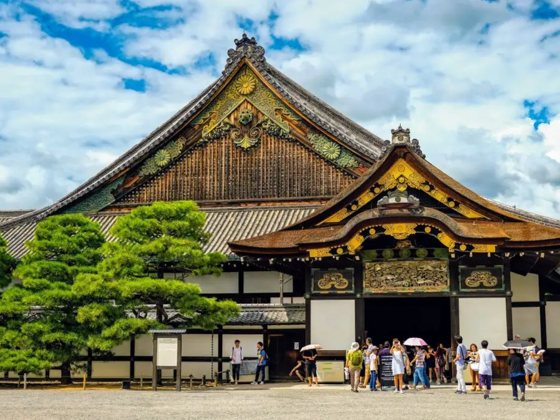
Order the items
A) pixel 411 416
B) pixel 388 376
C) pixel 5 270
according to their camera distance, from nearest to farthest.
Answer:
pixel 411 416, pixel 388 376, pixel 5 270

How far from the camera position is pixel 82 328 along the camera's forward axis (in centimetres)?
2601

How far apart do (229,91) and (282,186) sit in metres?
5.20

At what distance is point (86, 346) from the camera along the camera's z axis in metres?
27.5

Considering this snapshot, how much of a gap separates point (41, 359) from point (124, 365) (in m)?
4.45

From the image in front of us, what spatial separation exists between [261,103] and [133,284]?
13332 millimetres

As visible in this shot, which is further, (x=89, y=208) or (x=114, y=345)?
(x=89, y=208)

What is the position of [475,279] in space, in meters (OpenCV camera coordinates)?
(5.96, 2.11, 24.19)

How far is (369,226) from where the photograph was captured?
23722 mm

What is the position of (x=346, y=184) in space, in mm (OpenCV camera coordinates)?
(2753, -1060, 32908)

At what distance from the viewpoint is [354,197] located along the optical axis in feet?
81.5

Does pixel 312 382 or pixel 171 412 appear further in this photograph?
pixel 312 382

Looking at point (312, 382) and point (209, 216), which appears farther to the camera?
point (209, 216)

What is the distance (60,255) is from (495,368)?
14558mm

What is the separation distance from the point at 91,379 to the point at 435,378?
1236 centimetres

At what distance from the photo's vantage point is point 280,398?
19.6m

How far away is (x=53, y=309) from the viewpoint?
26.0 meters

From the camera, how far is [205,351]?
94.2 ft

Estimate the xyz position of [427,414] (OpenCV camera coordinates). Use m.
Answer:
(2.91, 4.05, 15.64)

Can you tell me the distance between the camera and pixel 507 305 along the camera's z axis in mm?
23741

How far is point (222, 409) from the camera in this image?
16.9 meters

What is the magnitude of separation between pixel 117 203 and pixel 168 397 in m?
17.2

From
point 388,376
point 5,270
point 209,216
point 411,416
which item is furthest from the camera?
point 209,216
